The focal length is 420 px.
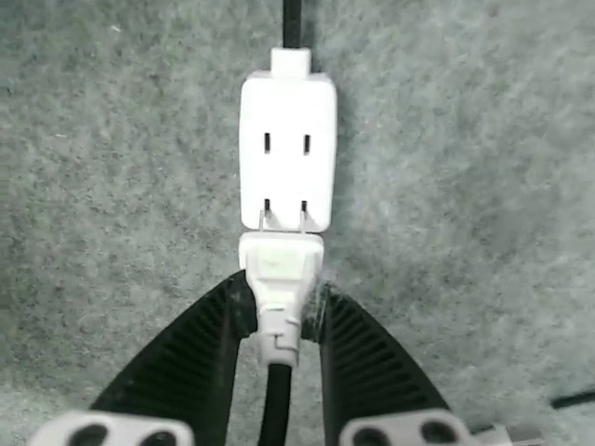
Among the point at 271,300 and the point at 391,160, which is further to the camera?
the point at 391,160

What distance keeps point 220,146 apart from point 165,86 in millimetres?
29

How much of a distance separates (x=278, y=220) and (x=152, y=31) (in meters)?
0.075

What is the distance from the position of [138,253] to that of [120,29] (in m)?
0.088

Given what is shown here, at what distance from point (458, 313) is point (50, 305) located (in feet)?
0.622

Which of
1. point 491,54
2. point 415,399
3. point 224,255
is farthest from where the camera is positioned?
point 224,255

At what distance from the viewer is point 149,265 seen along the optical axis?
18.2cm

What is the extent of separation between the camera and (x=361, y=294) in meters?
0.192

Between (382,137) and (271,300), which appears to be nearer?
(271,300)

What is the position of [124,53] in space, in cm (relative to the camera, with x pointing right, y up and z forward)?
(-5.7, 5.5, 14.2)

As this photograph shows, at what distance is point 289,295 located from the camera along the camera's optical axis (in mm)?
119

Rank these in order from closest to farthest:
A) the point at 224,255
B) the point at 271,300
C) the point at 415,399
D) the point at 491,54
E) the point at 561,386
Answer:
the point at 415,399, the point at 271,300, the point at 491,54, the point at 224,255, the point at 561,386

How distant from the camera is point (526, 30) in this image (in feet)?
0.485

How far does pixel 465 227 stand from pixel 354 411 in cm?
12.5

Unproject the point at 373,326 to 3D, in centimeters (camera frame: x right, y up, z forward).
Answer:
(2.0, -2.7, 10.7)

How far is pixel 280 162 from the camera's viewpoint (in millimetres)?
139

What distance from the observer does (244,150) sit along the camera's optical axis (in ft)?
0.452

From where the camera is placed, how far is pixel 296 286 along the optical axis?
0.120 meters

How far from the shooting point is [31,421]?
0.743 feet

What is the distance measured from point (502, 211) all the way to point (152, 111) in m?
0.149

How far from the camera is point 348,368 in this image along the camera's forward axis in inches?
3.75

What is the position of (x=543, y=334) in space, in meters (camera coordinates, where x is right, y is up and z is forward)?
(0.122, -0.056, 0.207)

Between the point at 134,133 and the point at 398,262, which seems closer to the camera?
the point at 134,133
